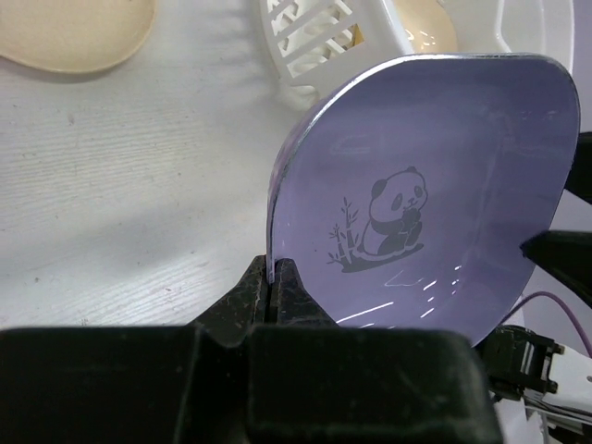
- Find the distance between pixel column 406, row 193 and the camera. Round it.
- Depth: 17 centimetres.
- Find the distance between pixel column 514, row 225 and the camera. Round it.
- Depth: 18 centimetres.
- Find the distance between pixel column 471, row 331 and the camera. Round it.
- Depth: 19 centimetres.
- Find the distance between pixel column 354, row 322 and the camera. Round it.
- Depth: 19 centimetres.
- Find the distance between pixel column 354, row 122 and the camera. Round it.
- Depth: 14 centimetres.
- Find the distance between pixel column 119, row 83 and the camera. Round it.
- Depth: 29 centimetres.
